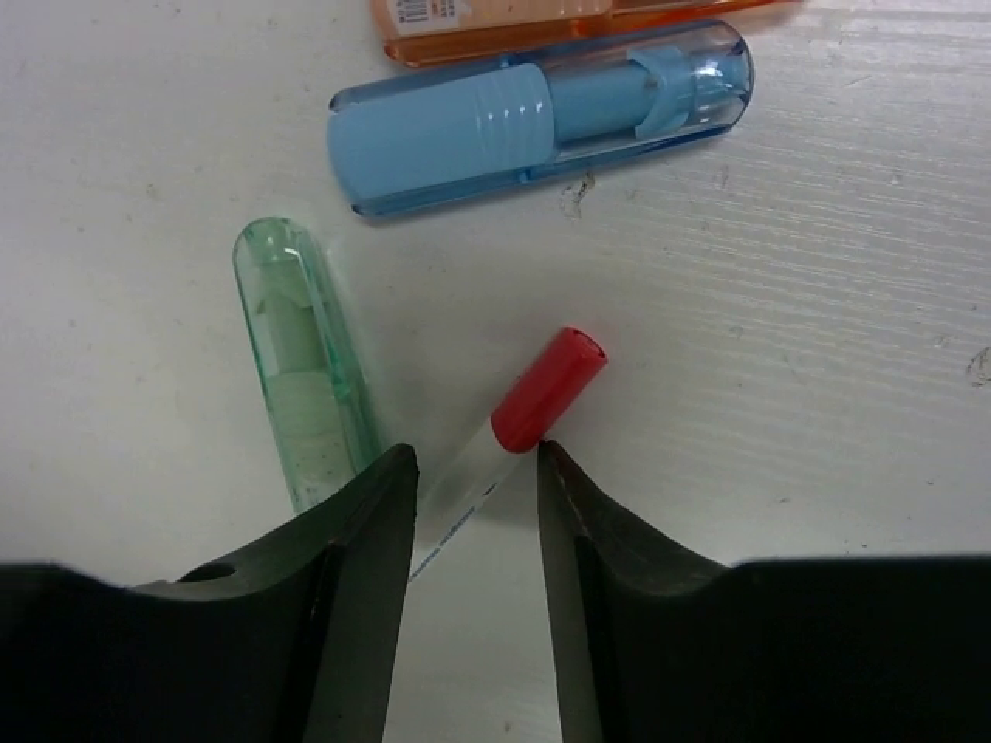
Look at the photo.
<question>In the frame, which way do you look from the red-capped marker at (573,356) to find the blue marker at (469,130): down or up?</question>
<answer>up</answer>
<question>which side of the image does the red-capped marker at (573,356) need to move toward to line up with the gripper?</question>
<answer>left</answer>
